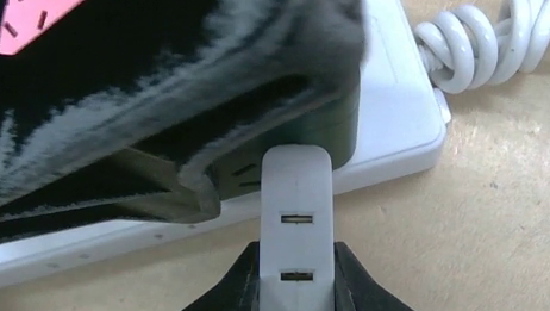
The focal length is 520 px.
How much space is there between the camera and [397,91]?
0.177 metres

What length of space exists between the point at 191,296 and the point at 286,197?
0.100 metres

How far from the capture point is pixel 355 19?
1.65 inches

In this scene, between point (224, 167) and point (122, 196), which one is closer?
point (122, 196)

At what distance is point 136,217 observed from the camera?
0.429 feet

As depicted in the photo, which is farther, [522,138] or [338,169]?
[522,138]

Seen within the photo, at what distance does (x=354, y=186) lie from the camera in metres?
0.184

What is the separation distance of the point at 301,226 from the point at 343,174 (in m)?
0.062

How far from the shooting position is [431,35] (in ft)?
0.597

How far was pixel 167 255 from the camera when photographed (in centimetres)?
20.6

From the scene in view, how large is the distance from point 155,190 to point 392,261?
110 mm

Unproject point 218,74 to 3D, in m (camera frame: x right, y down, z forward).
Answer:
(-0.004, -0.006, 0.042)

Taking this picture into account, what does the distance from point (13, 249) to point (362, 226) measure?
0.409ft

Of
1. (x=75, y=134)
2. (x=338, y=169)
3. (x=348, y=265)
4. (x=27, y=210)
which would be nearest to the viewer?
(x=75, y=134)

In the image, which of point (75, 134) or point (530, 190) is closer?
point (75, 134)

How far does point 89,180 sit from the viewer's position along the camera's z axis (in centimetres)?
10.3

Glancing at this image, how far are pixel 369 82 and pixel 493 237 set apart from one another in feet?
0.241

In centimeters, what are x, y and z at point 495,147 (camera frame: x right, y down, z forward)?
(8.5, -0.3, 19.5)

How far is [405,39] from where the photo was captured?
182 mm

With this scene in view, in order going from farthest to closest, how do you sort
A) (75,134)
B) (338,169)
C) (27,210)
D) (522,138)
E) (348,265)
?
(522,138), (338,169), (348,265), (27,210), (75,134)

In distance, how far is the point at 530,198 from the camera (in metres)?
0.187

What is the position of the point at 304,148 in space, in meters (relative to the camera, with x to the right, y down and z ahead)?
(0.007, -0.002, 0.125)
